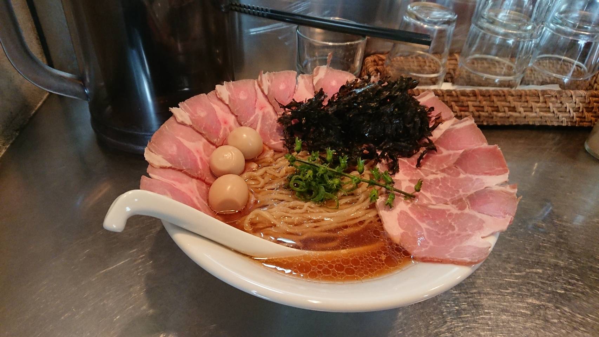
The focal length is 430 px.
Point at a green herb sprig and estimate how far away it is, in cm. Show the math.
Position in the image: (330, 181)
Edges: (287, 176), (418, 191)
Span in pixels = sqrt((418 - 287)^2 + (191 - 176)^2) = 132 px
Physical span ≈ 8.6 cm
Distance = focal length * physical span / span in pixels = 430 * 8.6 / 132 = 28.0 cm
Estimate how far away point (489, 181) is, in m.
0.279
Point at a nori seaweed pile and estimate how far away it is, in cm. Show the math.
Position in the image: (363, 121)
Edges: (278, 120), (437, 123)
Span in pixels = sqrt((437 - 278)^2 + (123 - 120)^2) = 159 px
Physical span ≈ 11.4 cm
Distance = focal length * physical span / span in pixels = 430 * 11.4 / 159 = 30.8 cm
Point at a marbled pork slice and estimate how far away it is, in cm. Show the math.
Position in the image: (180, 150)
Edges: (152, 136), (214, 178)
Span in pixels = sqrt((214 - 152)^2 + (178 - 136)^2) = 75 px
Physical span ≈ 4.8 cm
Distance = focal length * physical span / span in pixels = 430 * 4.8 / 75 = 27.5 cm
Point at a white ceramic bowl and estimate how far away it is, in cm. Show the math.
Position in the image: (320, 292)
Edges: (177, 244), (471, 273)
Span in pixels = sqrt((471 - 177)^2 + (273 - 244)^2) = 295 px
Physical span ≈ 15.0 cm
Distance = focal length * physical span / span in pixels = 430 * 15.0 / 295 = 21.9 cm
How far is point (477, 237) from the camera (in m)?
0.245
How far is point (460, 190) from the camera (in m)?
0.284
